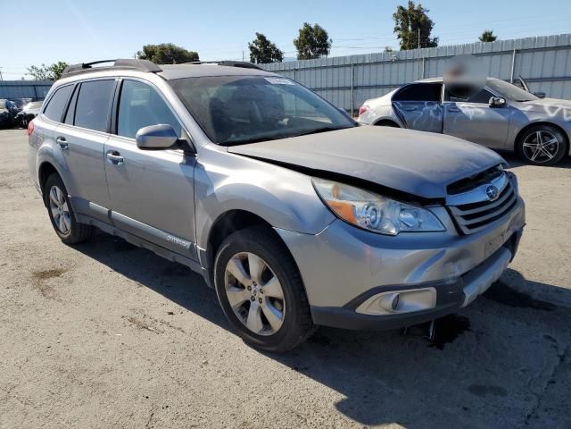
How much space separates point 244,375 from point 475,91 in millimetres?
7967

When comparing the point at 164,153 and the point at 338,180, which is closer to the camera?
the point at 338,180

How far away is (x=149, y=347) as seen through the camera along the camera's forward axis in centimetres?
312

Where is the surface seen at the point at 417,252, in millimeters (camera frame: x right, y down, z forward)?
(656, 189, 2354)

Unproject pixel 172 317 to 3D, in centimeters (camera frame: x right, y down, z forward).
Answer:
(-84, 77, 351)

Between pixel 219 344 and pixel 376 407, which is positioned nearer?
pixel 376 407

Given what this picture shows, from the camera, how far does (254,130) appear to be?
3.40m

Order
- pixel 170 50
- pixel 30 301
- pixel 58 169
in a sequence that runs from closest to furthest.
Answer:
pixel 30 301 < pixel 58 169 < pixel 170 50

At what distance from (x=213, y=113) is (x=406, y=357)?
2081 mm

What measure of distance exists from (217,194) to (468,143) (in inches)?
72.2

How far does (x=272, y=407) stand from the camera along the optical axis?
8.21 feet

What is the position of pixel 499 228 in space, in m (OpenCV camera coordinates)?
(1.26, 0.08, 2.79)

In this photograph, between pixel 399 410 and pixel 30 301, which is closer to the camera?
pixel 399 410

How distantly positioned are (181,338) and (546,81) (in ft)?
53.2

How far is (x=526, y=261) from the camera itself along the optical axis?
423cm

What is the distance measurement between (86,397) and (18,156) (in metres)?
12.4

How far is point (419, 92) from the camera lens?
961cm

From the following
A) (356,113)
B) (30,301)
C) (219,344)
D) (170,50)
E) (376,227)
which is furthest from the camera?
(170,50)

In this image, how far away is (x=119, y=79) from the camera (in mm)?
4023

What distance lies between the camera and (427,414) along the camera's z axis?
94.4 inches

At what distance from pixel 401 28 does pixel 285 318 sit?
4909 centimetres

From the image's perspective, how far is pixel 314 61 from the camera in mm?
21562

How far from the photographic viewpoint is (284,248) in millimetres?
2672
